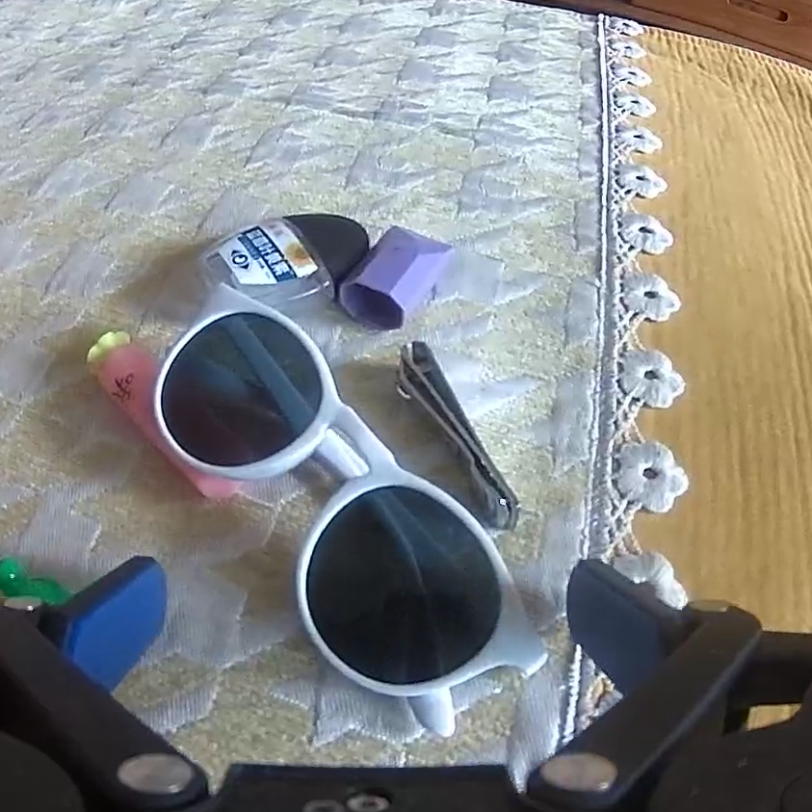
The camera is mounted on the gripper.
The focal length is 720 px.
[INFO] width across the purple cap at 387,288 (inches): 0.9
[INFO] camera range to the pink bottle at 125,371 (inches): 7.3
